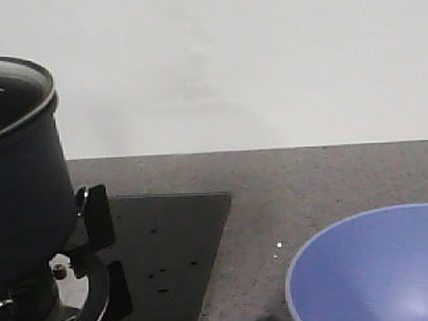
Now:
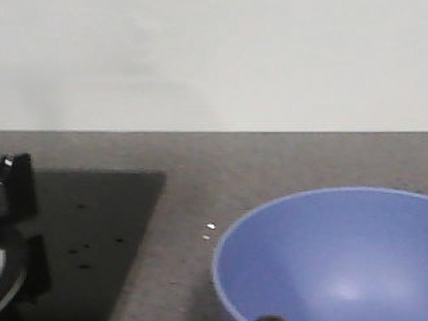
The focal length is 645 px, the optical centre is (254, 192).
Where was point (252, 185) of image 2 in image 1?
[317, 201]
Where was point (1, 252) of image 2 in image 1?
[85, 279]
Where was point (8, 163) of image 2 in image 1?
[85, 194]
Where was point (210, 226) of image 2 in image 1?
[278, 245]
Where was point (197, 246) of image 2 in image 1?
[268, 265]
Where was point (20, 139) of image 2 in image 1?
[91, 167]
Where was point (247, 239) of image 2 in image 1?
[319, 261]
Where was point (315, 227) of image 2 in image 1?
[384, 245]
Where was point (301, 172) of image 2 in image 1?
[364, 185]
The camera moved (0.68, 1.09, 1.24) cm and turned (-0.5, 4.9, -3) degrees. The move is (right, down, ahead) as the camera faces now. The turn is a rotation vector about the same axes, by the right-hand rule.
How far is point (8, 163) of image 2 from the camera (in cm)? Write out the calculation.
In image 1: (85, 194)
Lens distortion: small
Without the rotation = (85, 194) rotated by (0.5, -4.9, 3) degrees = (25, 178)
Parallax in x = 25 - 8 = 17 px
Pixels from centre = 25 - 254 = -229 px
Depth = (focal length · move right - pixels from centre · move ahead) / parallax = (645 · 0.68 - (-229) · 1.24) / 17 = (438.6 - (-283.96)) / 17 = 722.56 / 17 = 42.5 cm
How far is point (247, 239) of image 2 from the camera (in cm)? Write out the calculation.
In image 1: (319, 261)
Lens distortion: small
Without the rotation = (319, 261) rotated by (0.5, -4.9, 3) degrees = (260, 257)
Parallax in y = 257 - 239 = 18 px
Pixels from centre = 257 - 192 = 65 px
Depth = (focal length · move down - pixels from centre · move ahead) / parallax = (645 · 1.09 - 65 · 1.24) / 18 = (703.05 - 80.6) / 18 = 622.45 / 18 = 34.6 cm
